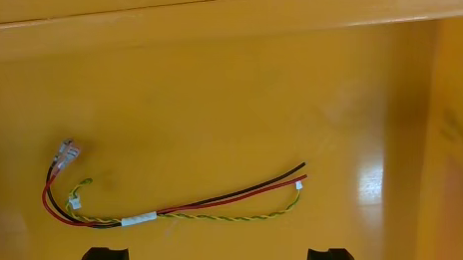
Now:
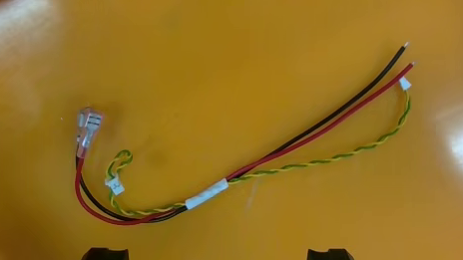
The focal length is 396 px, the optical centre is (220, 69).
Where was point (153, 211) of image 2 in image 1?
[95, 220]
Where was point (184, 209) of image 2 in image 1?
[118, 224]
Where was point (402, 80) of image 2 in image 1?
[298, 182]
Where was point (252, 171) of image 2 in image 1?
[176, 213]
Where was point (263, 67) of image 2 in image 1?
[205, 148]
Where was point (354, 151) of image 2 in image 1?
[251, 218]
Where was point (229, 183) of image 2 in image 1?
[157, 216]
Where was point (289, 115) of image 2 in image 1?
[214, 183]
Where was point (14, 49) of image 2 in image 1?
[26, 84]
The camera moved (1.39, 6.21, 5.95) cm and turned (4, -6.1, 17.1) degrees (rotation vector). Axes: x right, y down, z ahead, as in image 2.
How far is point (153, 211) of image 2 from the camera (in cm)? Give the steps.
In image 1: (95, 220)
Lens distortion: small
With the camera's turn undone = (95, 220) rotated by (-4, 6.1, -17.1) degrees = (190, 273)
Disparity in y = 273 - 211 = 62 px
Pixels from centre = 273 - 69 = 204 px
Depth = (focal length × move down - pixels from centre × move ahead) / disparity = (396 × 6.21 - 204 × 5.95) / 62 = (2459.16 - 1213.8) / 62 = 1245.36 / 62 = 20.1 cm
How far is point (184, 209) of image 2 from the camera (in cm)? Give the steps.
In image 1: (118, 224)
Lens distortion: small
With the camera's turn undone = (118, 224) rotated by (-4, 6.1, -17.1) degrees = (213, 271)
Disparity in y = 271 - 209 = 62 px
Pixels from centre = 271 - 69 = 202 px
Depth = (focal length × move down - pixels from centre × move ahead) / disparity = (396 × 6.21 - 202 × 5.95) / 62 = (2459.16 - 1201.9) / 62 = 1257.26 / 62 = 20.3 cm
